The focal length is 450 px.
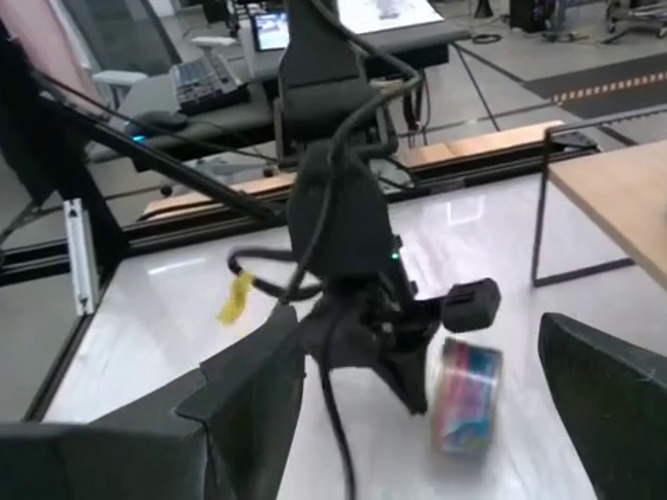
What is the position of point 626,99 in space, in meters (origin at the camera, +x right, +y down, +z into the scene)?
(2.065, -1.068, 2.956)

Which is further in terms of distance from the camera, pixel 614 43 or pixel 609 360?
pixel 614 43

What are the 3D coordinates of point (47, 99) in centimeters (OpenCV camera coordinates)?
(-33.1, -17.6, 56.6)

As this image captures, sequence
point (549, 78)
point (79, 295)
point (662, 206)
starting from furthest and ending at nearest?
point (549, 78), point (79, 295), point (662, 206)

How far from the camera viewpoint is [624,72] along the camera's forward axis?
3372 millimetres

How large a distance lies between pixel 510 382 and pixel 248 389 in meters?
0.37

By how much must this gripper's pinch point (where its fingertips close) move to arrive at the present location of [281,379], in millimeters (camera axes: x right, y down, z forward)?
(-33, 5, -20)

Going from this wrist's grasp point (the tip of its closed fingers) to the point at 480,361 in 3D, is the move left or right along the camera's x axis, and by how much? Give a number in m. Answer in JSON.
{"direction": "right", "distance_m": 0.080}

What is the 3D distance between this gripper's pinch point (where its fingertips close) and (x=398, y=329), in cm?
23.5

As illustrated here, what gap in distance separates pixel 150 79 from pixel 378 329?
4.232 ft

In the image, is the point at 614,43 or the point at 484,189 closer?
the point at 484,189

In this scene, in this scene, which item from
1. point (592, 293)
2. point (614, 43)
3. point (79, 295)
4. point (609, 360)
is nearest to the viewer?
point (609, 360)

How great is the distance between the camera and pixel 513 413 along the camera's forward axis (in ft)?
1.19

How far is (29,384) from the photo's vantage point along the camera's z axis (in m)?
0.53

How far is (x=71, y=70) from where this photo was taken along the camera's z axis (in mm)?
2922

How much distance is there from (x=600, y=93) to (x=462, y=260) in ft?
10.98

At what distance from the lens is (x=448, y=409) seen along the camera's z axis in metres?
0.31

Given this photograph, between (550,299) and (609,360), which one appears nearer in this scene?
(609,360)

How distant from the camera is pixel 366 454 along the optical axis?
1.197 ft

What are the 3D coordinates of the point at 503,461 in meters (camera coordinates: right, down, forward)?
(0.131, 0.164, 0.332)

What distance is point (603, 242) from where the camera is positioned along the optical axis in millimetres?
508

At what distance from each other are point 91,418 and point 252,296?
20.3 cm

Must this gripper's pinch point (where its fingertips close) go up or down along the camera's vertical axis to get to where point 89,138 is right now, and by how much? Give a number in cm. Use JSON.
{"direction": "up", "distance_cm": 15.9}

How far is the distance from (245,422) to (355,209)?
0.19 meters

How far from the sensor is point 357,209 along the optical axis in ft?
0.84

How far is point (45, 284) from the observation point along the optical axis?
696 millimetres

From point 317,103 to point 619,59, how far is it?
174.17 inches
